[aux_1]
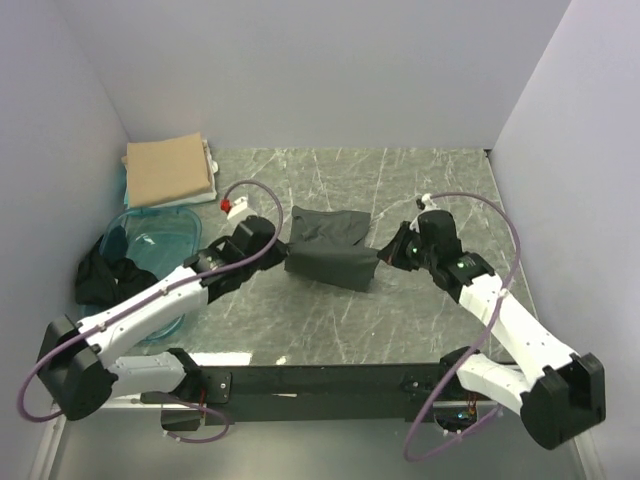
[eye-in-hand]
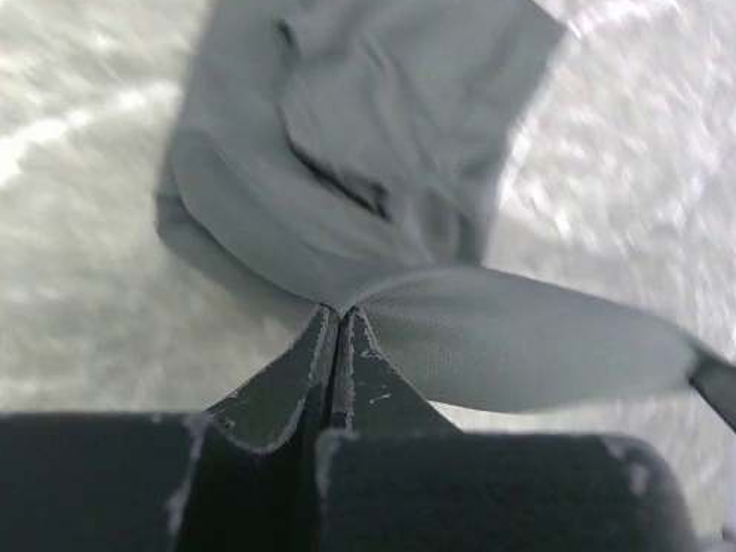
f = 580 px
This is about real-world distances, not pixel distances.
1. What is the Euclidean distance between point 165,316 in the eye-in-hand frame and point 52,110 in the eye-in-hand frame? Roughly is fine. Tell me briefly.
They're about 0.11 m apart.
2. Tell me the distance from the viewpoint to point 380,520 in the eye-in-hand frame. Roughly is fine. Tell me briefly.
The depth is 0.03 m.
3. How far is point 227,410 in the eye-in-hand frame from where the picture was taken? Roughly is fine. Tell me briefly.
I'd say 0.08 m.
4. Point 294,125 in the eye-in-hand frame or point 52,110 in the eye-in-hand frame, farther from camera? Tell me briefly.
It would be point 294,125 in the eye-in-hand frame.
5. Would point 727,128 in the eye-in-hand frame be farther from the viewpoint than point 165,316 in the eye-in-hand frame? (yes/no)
Yes.
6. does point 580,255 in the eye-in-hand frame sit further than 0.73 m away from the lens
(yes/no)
No.
